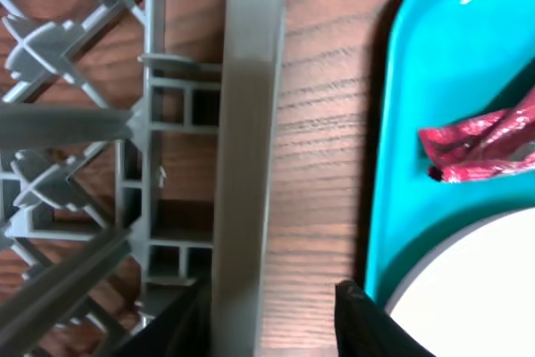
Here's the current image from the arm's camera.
Could you tell me how far to the left or right the wrapper seen at (515, 139) is from the fingers in centimetres?
Estimate: 10.5 cm right.
Relative to the claw's center line in the wrist camera, how far up or down is the wrapper seen at (515, 139) in centimetres?
The wrapper seen at (515, 139) is 2.6 cm up.
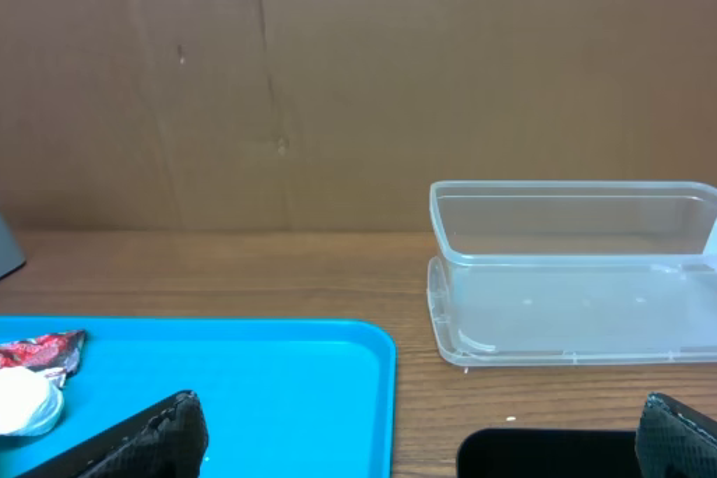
Could you tell me how far to the left or right the red wrapper seen at (27, 348) is from the fingers in centimetres?
Estimate: 32.0 cm left.
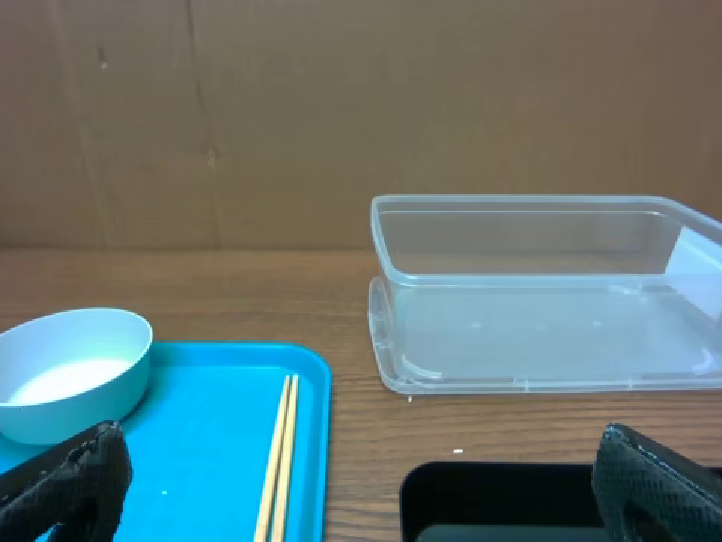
Could you tell me how far to the left or right the tub seen at (561, 301) is from the fingers in centimetres?
Estimate: 14.7 cm right.
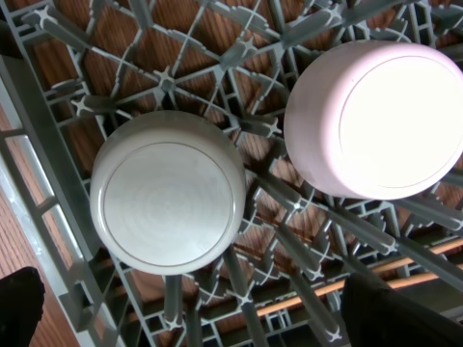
Could you tell me how far to the left or right the bowl seen at (166, 197) is from the fingers in centimetres?
Estimate: 1.6 cm left.
